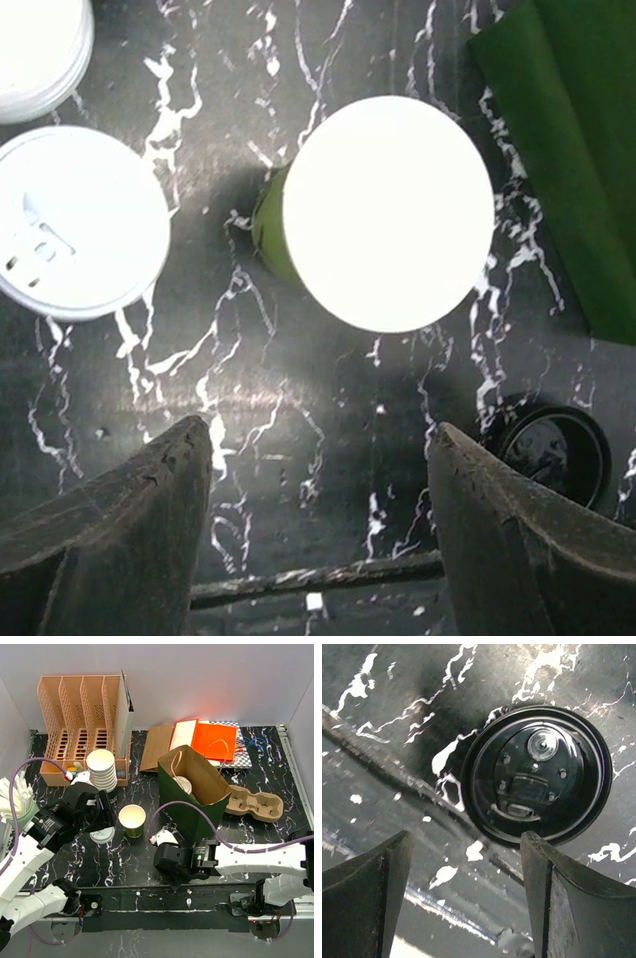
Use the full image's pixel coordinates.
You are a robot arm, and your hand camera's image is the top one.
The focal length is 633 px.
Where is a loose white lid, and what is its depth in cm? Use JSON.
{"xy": [69, 219], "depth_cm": 28.9}
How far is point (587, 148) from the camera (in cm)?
32.6
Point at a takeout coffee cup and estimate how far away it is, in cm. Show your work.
Position in the image: (387, 213)
Opposite edges: (315, 300), (460, 127)
Span in the image = sqrt((460 - 315)**2 + (300 - 127)**2) = 226 px
Physical span ~ 8.9 cm
Depth = focal length * physical span / span in the image = 633 * 8.9 / 226 = 24.9 cm
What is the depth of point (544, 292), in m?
0.404
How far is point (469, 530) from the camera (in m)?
0.106
